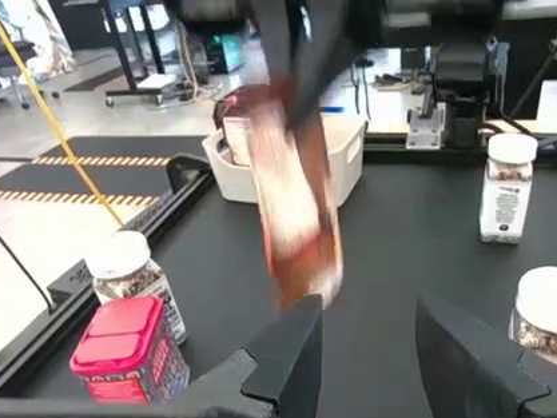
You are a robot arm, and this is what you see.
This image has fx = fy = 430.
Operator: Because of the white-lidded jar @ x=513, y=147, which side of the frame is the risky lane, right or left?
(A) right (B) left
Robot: A
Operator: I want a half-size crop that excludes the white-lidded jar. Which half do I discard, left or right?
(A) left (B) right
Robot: B
